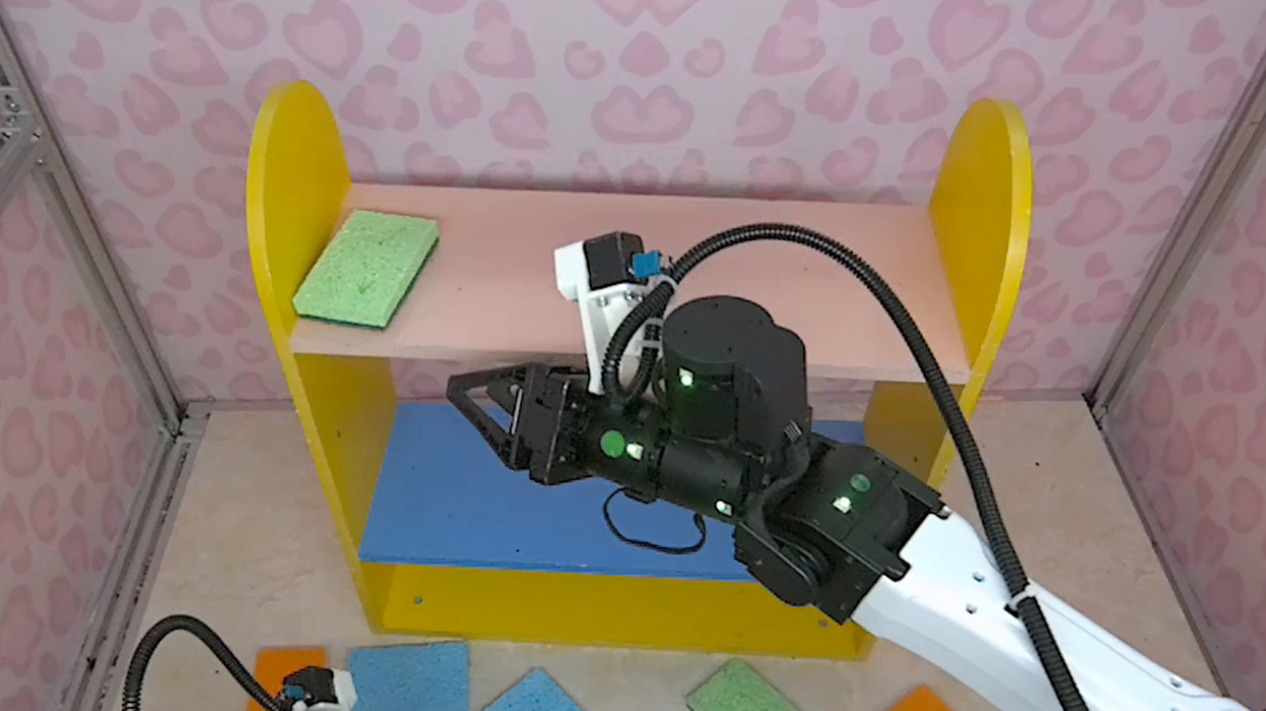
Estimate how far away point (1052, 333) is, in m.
1.197
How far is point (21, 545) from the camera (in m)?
0.979
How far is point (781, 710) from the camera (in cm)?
94.5
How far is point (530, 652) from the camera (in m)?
1.008
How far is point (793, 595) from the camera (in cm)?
50.1
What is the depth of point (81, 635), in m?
1.080
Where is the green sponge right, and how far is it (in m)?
(735, 701), 0.948 m
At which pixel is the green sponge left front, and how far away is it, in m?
(369, 269), 0.727 m
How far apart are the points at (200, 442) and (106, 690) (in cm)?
33.2
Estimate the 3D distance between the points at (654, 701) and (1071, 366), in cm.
71.0
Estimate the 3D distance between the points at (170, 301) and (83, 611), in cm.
36.8
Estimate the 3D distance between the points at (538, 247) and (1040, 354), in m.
0.876
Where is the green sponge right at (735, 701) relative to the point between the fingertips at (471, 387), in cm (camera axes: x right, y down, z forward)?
22.0, 27.3, 31.0
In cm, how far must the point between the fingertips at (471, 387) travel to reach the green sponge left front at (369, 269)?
15.7
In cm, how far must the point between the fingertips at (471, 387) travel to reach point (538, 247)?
10.8
